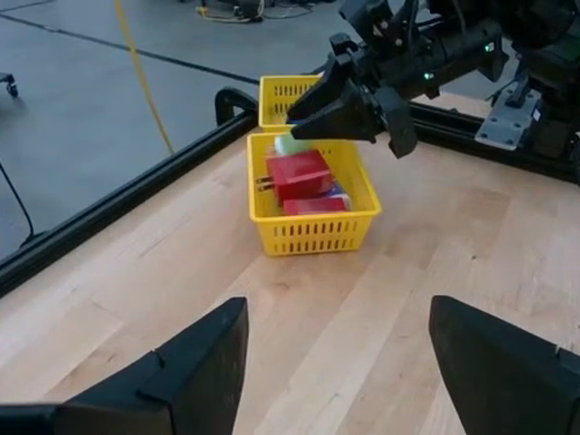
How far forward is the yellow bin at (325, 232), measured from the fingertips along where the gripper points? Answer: 25.5 centimetres
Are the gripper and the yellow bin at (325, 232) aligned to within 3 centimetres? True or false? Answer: False
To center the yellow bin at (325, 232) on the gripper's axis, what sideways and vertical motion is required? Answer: Right: 1.3 centimetres; down: 6.7 centimetres
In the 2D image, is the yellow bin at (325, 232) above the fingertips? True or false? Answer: True
